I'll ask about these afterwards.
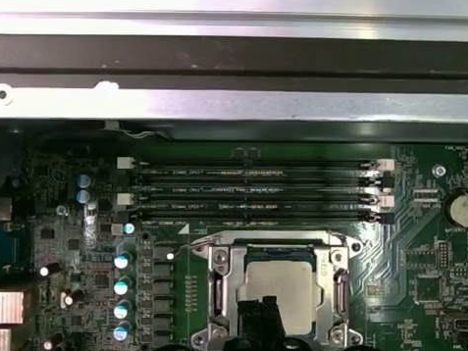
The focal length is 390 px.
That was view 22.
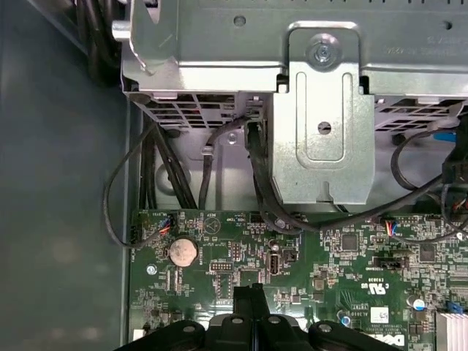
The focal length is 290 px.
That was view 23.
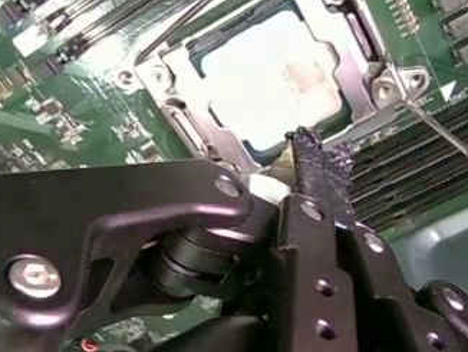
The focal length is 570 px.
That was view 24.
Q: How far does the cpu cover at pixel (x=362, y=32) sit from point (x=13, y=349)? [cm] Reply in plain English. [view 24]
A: That's roughly 16.9 cm.
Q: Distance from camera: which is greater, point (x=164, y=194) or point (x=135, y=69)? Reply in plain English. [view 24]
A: Farther: point (x=135, y=69)
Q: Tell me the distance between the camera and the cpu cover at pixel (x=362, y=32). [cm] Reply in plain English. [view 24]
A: Close to 20.3 cm.
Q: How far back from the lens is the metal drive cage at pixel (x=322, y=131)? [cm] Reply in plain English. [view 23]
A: It's about 13.7 cm away.
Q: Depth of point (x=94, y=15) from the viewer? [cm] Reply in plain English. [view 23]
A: That's 12.0 cm.
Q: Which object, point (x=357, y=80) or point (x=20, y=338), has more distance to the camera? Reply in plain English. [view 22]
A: Point (x=20, y=338).
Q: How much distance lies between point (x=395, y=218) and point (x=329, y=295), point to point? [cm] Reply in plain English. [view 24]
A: My estimate is 15.8 cm.
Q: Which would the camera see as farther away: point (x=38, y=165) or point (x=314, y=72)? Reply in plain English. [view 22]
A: Point (x=38, y=165) sits farther back.
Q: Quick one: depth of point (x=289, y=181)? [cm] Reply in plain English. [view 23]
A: Approximately 13.5 cm.
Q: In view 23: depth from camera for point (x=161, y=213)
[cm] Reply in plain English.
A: The camera is 21.6 cm from point (x=161, y=213).
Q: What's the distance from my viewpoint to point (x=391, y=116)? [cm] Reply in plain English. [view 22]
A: It's about 8.6 cm away.
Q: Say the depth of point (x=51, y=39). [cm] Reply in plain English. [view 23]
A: It's roughly 12.2 cm from the lens.
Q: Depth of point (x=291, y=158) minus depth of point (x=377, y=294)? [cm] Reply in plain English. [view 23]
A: I'd say -7.7 cm.
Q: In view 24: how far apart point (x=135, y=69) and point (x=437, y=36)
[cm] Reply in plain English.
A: Looks like 11.0 cm.
